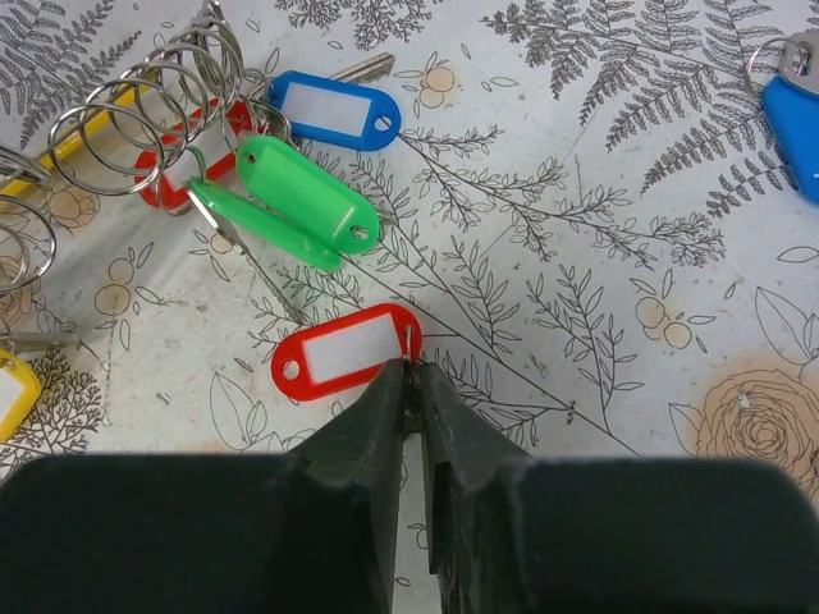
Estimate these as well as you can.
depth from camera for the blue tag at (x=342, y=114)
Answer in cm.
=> approx. 17.3 cm
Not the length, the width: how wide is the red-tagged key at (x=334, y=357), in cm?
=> approx. 2.1 cm
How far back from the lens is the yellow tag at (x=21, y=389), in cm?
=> approx. 14.1 cm
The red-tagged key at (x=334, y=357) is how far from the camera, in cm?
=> approx. 15.6 cm
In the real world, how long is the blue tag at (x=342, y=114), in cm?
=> approx. 4.8 cm
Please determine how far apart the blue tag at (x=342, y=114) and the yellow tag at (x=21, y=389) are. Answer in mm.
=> approx. 130 mm
